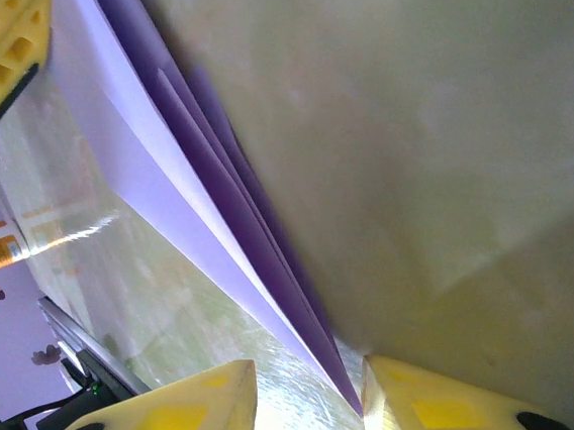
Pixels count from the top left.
Say how far the point at (x=434, y=309) is from the point at (x=333, y=300). (Unit: millimeters) Just the number.
26
I need to know which of the point at (x=99, y=228) and the point at (x=434, y=309) is farther from the camera.
point at (x=99, y=228)
Depth comparison between the point at (x=333, y=300) and the point at (x=168, y=214): which is farther?
point at (x=168, y=214)
Identify the one closer to the camera: the point at (x=261, y=126) or the point at (x=94, y=404).
point at (x=261, y=126)
